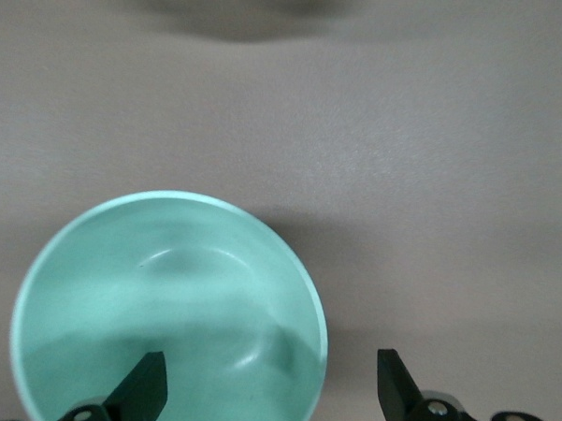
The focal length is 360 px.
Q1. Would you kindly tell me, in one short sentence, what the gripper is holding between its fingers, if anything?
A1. The gripper's fingers are apart, and nothing appears to be held between them.

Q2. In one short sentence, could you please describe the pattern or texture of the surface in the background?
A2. The surface is a plain greyish colour with no printed pattern, only soft shadows and a faint sheen.

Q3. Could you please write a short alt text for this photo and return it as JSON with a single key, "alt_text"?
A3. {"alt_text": "A mint-green bowl on a plain greyish surface, seen from above, with two black gripper fingers at the bottom edge."}

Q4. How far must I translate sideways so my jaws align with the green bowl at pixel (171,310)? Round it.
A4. It's 6 centimeters to the left.

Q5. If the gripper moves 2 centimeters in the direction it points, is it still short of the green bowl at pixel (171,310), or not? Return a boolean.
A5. true

